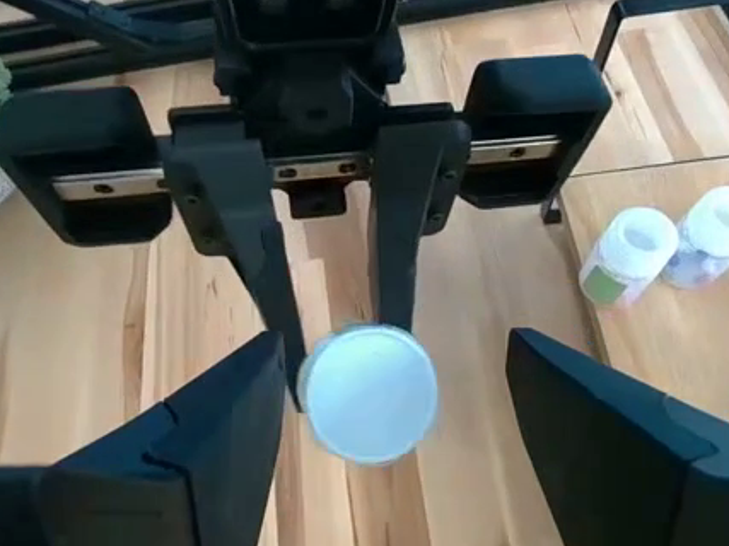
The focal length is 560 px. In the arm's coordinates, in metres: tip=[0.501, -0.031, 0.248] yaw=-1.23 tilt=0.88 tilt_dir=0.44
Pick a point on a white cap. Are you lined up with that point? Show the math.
White cap: at (366, 389)
Where the gripper would land if lowered vertically: (408, 368)
Offset right in the picture ≈ -0.009 m
Offset up in the picture ≈ -0.003 m
Picture right, in the arm's axes = (cos(yaw), sin(yaw)) = (cos(-1.23), sin(-1.23)) = (0.334, -0.942)
Picture up, in the arm's axes = (-sin(yaw), cos(yaw)) = (0.942, 0.334)
Move = offset right · picture right + offset up · picture up = -0.009 · (0.334, -0.942) + (-0.003) · (0.942, 0.334) = (-0.006, 0.007) m
Goal = tip + move = (0.501, -0.031) + (-0.006, 0.007) = (0.495, -0.024) m
Length of the move = √((-0.006)² + 0.007²) = 0.009 m
Lined up (within 0.02 m)? 0.009 < 0.02, so yes
